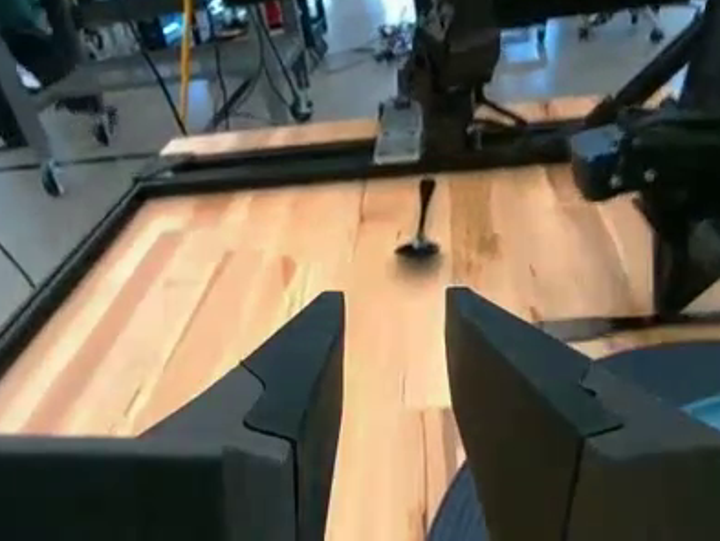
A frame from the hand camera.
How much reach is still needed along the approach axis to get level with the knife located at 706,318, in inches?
10.5 in

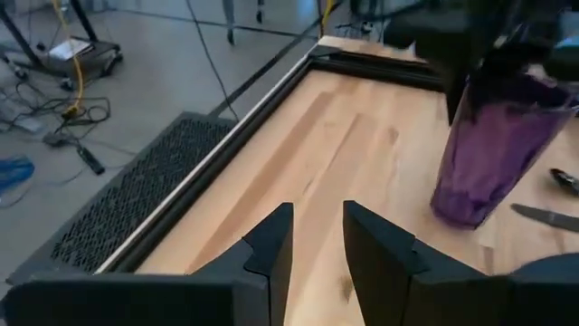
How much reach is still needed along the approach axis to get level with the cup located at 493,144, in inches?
6.1 in

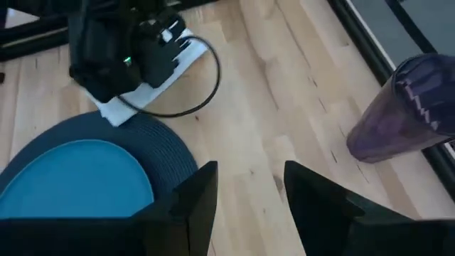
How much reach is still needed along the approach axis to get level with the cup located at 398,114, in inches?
4.9 in

